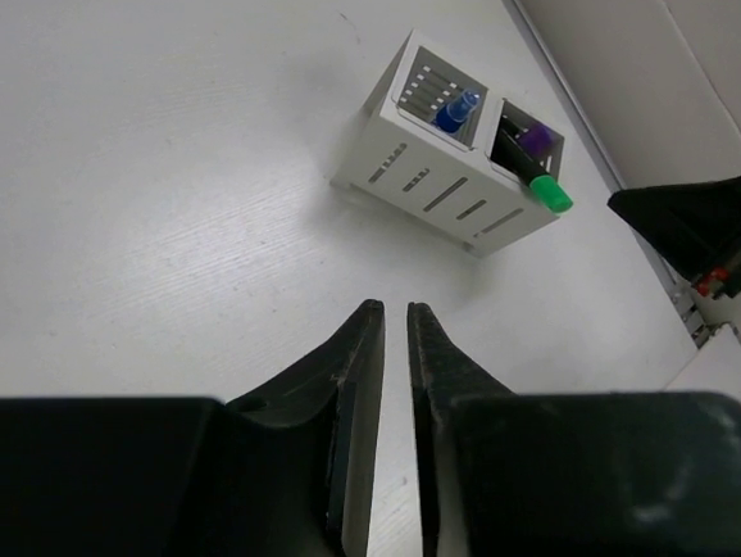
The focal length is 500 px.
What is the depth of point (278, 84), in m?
0.514
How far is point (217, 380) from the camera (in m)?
0.410
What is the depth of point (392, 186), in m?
0.487
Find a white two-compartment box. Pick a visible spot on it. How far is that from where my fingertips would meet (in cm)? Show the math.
Where the fingertips would meet: pixel (394, 311), depth ≈ 14.9 cm
White two-compartment box: pixel (440, 177), depth ≈ 45.6 cm
Forward = object depth − fingertip depth = 45.6 − 14.9 = 30.7 cm
Right of the fingertips ≈ 3.0 cm
Down from the fingertips ≈ -8.7 cm
Straight-line distance = √(forward² + right² + down²) = √(30.7² + 3.0² + (-8.7)²) = 32.0 cm
